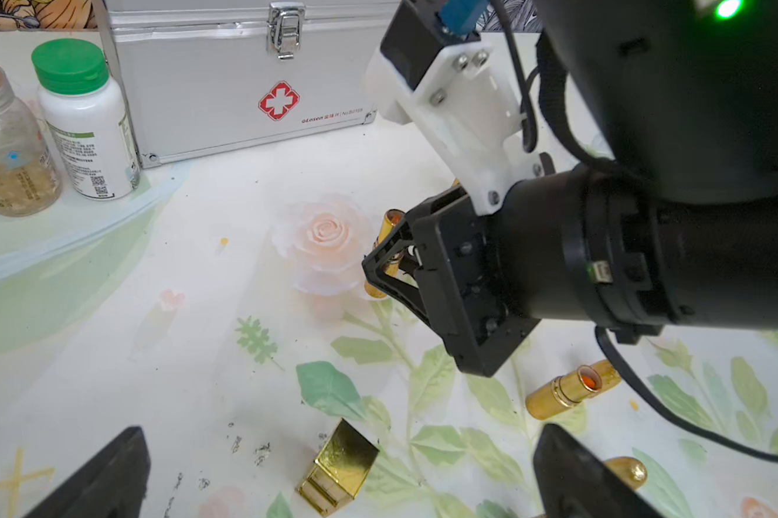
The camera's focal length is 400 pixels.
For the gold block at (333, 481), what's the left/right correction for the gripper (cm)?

left by 0.6 centimeters

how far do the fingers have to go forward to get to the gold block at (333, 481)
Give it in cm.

4.7 centimeters

